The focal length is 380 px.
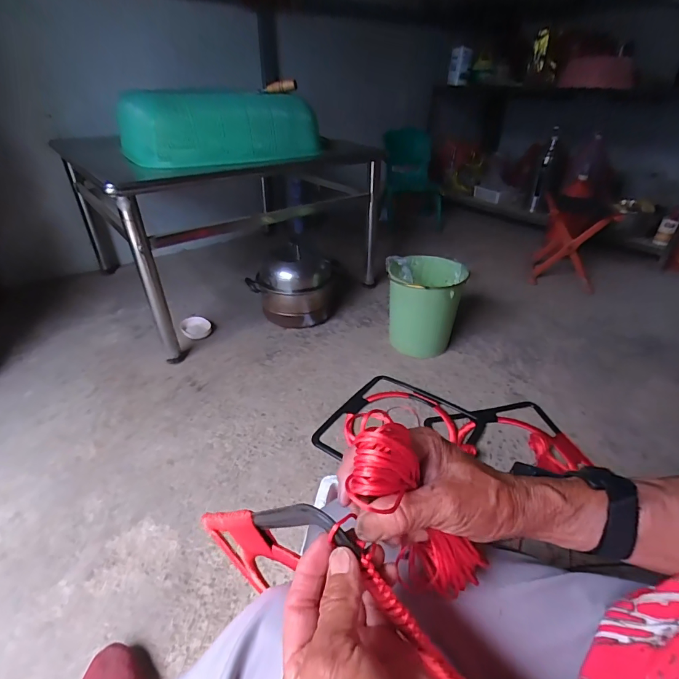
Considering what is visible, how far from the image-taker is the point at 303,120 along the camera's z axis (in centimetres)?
122.1

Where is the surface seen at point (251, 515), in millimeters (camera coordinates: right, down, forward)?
(-74, 148, 321)

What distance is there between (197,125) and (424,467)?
1168 millimetres

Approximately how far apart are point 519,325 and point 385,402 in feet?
2.19

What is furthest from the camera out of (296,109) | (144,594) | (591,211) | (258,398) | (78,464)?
(591,211)

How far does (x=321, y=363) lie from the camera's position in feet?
3.95

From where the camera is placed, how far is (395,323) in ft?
3.95

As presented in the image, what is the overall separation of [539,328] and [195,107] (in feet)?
4.41

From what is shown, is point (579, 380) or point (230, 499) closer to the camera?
point (230, 499)

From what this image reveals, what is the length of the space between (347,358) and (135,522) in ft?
2.30

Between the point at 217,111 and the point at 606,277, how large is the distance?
1.68 meters

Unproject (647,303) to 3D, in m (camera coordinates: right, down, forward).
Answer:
(1.269, -0.148, 1.571)

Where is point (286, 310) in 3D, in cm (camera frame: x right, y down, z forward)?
(-18.4, -10.0, 133.5)

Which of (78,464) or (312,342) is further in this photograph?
(312,342)

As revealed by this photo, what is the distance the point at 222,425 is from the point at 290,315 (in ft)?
1.58

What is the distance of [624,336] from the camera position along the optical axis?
4.539 ft

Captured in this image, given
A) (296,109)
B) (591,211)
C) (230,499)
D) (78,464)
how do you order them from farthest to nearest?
(591,211) → (296,109) → (78,464) → (230,499)

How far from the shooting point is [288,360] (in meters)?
1.22

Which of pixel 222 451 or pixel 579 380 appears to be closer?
pixel 222 451

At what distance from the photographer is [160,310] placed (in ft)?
3.67

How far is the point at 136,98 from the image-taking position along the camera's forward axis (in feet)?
3.65

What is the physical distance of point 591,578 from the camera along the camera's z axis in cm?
31.6

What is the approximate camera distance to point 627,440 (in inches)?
36.28
